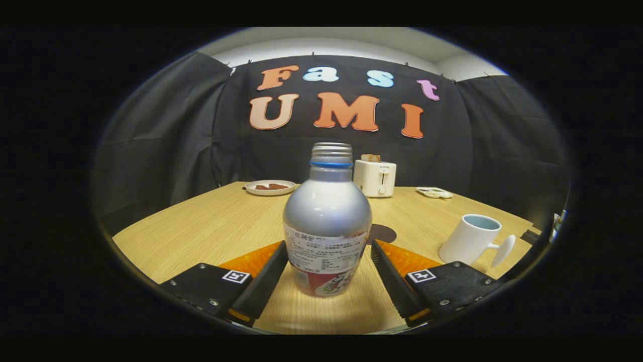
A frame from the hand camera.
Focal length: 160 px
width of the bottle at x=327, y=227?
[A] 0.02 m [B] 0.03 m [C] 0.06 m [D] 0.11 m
C
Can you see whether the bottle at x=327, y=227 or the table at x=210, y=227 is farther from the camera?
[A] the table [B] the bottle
A
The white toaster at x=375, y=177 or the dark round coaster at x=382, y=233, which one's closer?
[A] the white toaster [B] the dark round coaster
B
